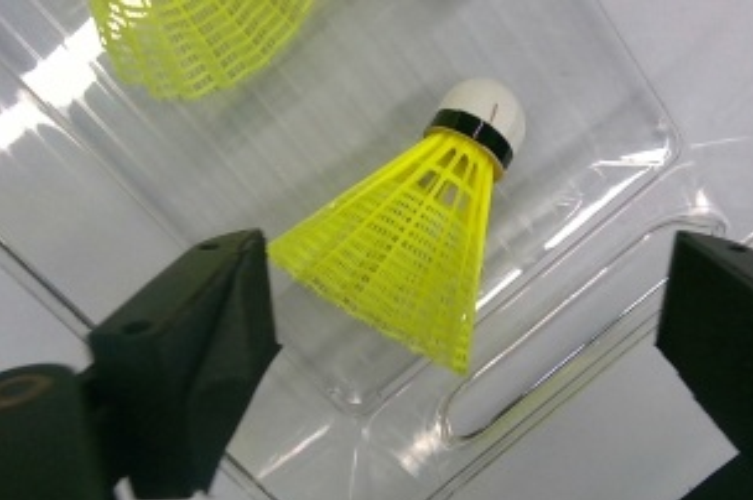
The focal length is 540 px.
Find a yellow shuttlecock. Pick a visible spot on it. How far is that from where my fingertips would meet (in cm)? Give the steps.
Where the fingertips would meet: pixel (467, 274), depth ≈ 10.8 cm
Yellow shuttlecock: pixel (382, 253), depth ≈ 14.4 cm
Ahead = object depth - fingertip depth = 14.4 - 10.8 = 3.6 cm
Right of the fingertips ≈ -2.1 cm
Down from the fingertips ≈ -0.7 cm
Total distance = √(ahead² + right² + down²) = √(3.6² + (-2.1)² + (-0.7)²) = 4.2 cm
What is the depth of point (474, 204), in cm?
14.7
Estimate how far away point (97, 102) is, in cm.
15.8
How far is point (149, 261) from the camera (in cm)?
17.1
